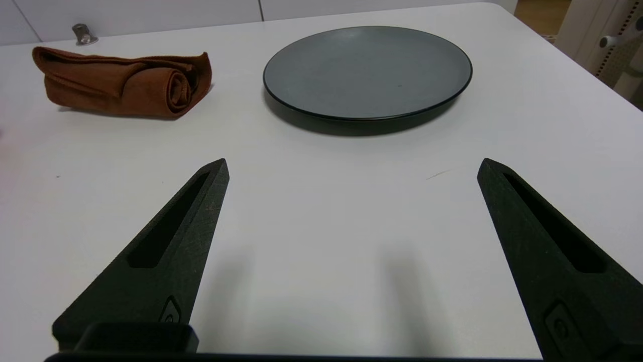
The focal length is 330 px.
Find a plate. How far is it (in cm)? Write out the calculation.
Position in the image: (368, 71)
Opposite edges: (263, 73), (471, 73)
Size in pixels = 471 - 263 = 208 px
Real size ≈ 22.8 cm
Distance from the camera = focal length * real size / size in pixels = 330 * 22.8 / 208 = 36.2 cm
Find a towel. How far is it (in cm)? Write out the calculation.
Position in the image: (123, 82)
Opposite edges: (120, 115), (122, 58)
Size in pixels = sqrt((122 - 120)^2 + (115 - 58)^2) = 57 px
Real size ≈ 6.3 cm
Distance from the camera = focal length * real size / size in pixels = 330 * 6.3 / 57 = 36.5 cm
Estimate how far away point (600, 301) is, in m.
0.07
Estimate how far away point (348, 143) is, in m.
0.31
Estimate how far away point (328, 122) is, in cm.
34.2
